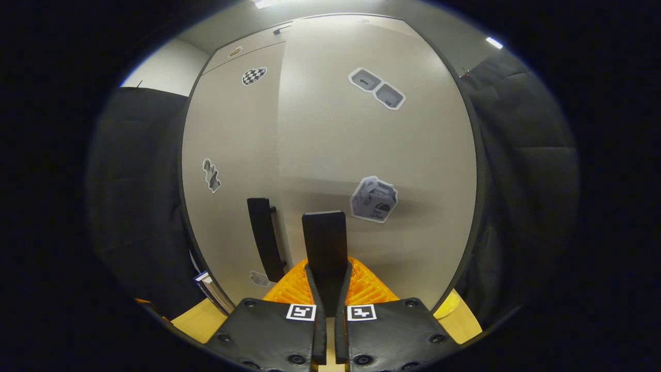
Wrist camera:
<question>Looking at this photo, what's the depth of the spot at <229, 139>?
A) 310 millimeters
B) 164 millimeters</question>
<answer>B)</answer>
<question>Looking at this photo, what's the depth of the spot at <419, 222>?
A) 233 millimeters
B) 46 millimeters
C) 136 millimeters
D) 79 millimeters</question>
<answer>C)</answer>
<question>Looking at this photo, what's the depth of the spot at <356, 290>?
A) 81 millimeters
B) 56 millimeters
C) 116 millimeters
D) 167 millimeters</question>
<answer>A)</answer>
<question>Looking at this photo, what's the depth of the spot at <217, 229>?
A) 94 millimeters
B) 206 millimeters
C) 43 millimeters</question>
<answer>B)</answer>
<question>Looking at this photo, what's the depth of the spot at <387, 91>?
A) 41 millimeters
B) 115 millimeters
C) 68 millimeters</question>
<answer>B)</answer>
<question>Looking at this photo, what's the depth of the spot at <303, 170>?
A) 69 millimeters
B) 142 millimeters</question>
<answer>B)</answer>
